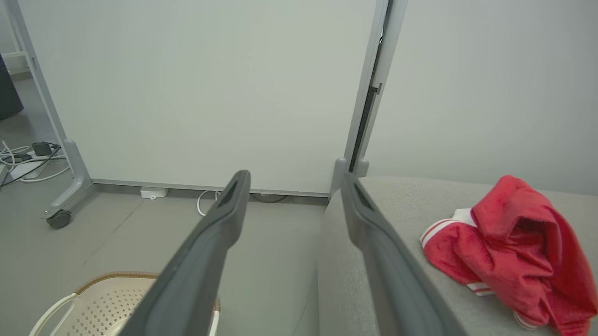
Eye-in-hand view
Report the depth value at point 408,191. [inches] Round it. 18in
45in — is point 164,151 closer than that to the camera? yep
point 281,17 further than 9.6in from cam yep
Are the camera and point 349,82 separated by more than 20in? yep
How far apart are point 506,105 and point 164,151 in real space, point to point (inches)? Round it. 45in
